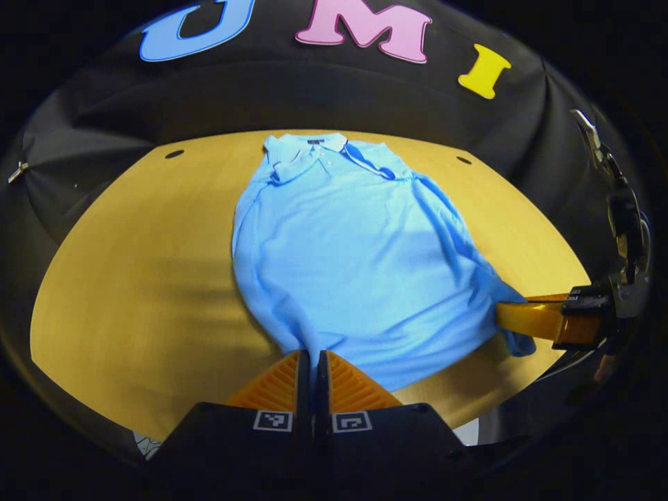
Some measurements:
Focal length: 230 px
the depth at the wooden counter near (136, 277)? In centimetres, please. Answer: 17.0 centimetres, roughly.
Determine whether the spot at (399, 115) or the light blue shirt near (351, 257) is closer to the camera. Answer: The closer one is the light blue shirt near (351, 257).
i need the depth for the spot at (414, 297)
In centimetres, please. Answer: 19.2 centimetres.
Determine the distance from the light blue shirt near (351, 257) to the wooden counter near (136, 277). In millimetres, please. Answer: Approximately 237 millimetres.
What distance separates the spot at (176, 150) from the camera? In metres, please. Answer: It's roughly 0.431 metres from the lens.
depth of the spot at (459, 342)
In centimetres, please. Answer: That's 15.7 centimetres.
